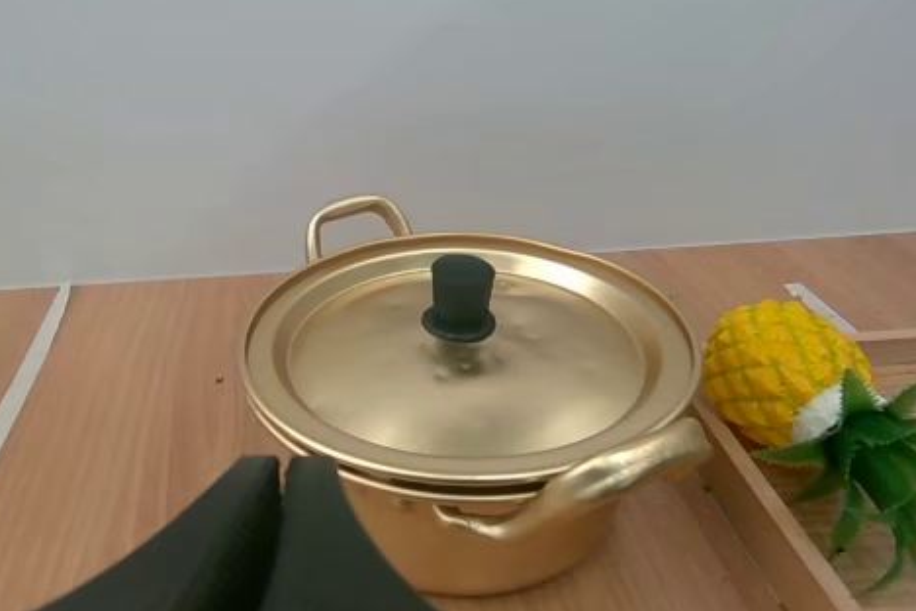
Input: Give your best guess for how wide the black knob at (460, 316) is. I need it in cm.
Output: Looks like 2.0 cm.
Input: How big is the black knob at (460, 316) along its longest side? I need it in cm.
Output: I'd say 3.1 cm.
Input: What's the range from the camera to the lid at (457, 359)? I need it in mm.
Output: The camera is 270 mm from the lid at (457, 359).
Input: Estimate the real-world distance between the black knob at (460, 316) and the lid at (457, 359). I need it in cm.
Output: I get 1.7 cm.
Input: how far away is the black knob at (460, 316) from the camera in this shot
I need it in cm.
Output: The camera is 27.7 cm from the black knob at (460, 316).
